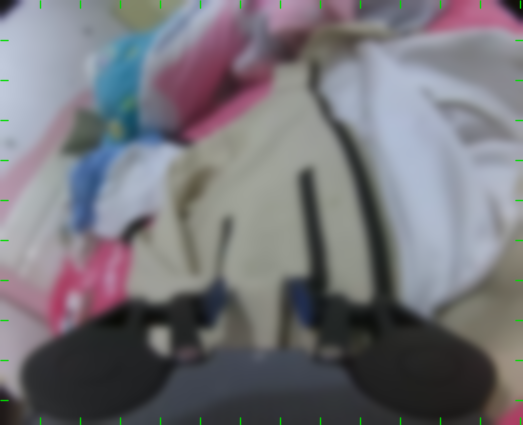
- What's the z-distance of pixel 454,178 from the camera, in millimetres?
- 94 millimetres.
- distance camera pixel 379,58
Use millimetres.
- 172 millimetres.
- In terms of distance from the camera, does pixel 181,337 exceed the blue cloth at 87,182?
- No.
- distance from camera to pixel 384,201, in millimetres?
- 153 millimetres.
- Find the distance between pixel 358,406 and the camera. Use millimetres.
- 38 millimetres.
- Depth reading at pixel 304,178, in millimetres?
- 221 millimetres.
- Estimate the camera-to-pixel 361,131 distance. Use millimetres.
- 209 millimetres.
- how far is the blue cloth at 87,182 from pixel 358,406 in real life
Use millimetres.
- 752 millimetres.
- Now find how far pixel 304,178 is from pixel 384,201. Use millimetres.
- 86 millimetres.
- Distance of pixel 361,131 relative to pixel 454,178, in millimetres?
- 133 millimetres.
